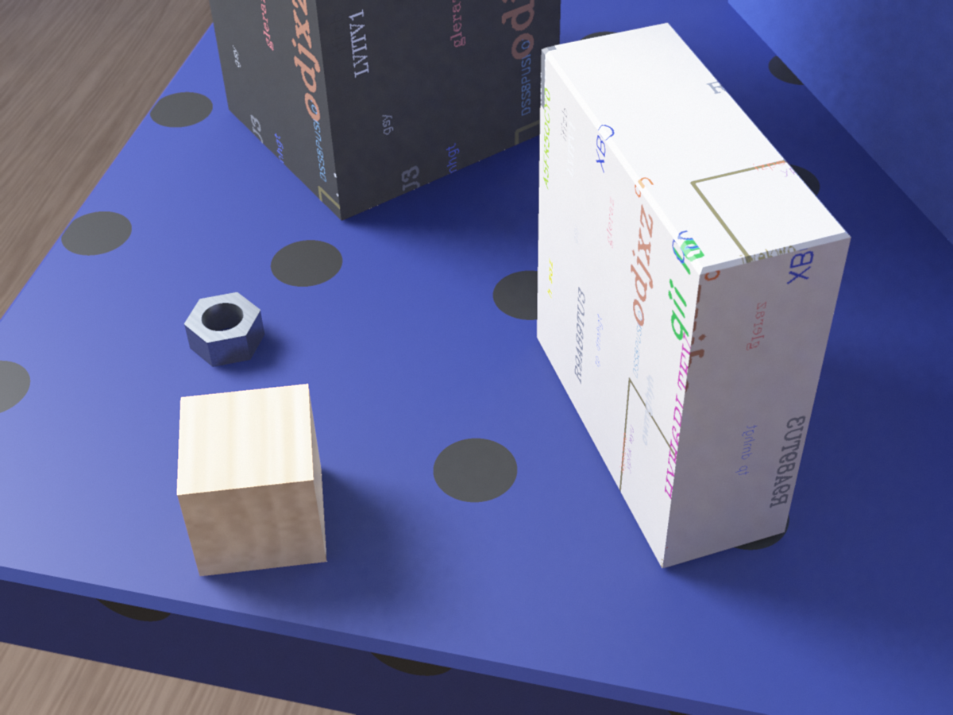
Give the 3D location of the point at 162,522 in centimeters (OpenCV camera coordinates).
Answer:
(-6.8, 3.6, 29.1)

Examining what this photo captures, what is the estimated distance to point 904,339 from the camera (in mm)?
327

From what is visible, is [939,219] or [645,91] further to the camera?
[939,219]

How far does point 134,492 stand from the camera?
0.975 feet

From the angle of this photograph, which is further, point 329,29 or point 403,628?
point 329,29

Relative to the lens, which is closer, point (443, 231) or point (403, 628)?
point (403, 628)

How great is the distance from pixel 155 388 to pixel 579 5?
205 mm

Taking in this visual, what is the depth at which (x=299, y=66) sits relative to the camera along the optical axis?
0.34 meters

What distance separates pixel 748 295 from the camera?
0.23m

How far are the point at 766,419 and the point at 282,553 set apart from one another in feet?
0.34

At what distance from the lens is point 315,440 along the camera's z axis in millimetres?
290

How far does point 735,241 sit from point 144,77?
65.89 inches

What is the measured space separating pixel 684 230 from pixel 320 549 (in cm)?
10.5

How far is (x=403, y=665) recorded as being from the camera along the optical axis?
0.27 m

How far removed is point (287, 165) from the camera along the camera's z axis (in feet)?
1.24

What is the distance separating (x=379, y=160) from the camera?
0.36m

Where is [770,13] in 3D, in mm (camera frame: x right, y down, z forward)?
(91, -107, 416)
